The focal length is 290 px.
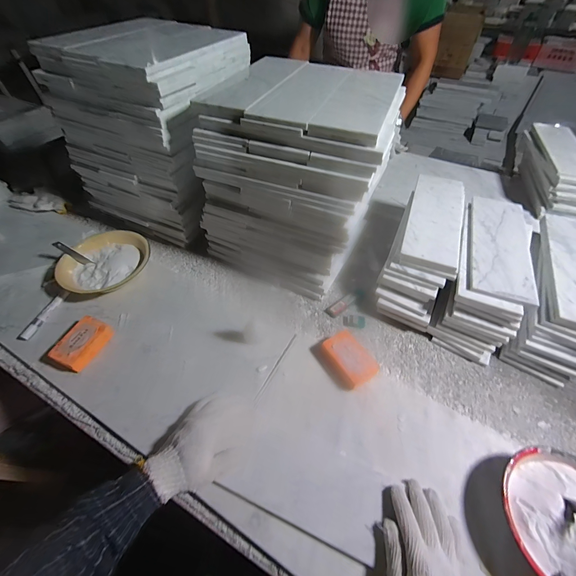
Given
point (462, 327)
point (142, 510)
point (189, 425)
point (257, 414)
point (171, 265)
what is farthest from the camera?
point (171, 265)

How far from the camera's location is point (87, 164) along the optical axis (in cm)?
67.1

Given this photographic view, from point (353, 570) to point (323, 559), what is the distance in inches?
1.47

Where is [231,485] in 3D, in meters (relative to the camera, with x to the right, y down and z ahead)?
(-0.077, 0.271, 0.395)

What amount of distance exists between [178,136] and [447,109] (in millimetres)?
1685

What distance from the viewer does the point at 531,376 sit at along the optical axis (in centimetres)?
53.1

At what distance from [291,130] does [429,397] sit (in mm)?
495

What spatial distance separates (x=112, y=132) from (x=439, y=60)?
1.839 meters

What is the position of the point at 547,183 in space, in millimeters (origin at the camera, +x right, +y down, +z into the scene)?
(696, -279, 770)

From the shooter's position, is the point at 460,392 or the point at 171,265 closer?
the point at 460,392

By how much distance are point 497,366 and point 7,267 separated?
111.8 centimetres

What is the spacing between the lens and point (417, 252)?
1.763 feet

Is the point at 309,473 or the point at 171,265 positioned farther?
the point at 171,265

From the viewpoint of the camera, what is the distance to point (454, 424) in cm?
47.3

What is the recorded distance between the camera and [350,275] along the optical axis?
66.3 cm

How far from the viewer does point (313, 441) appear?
1.480 ft

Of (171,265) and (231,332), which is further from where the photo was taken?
(171,265)

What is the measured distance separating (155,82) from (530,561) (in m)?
0.816

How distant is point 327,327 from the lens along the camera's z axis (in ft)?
1.941

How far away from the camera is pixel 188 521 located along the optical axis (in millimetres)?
533

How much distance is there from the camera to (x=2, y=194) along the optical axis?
0.829 metres

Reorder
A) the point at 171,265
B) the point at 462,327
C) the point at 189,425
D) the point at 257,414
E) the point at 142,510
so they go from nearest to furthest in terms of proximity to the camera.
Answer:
the point at 142,510 → the point at 189,425 → the point at 257,414 → the point at 462,327 → the point at 171,265

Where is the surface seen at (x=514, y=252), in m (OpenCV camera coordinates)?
(0.433, -0.067, 0.549)
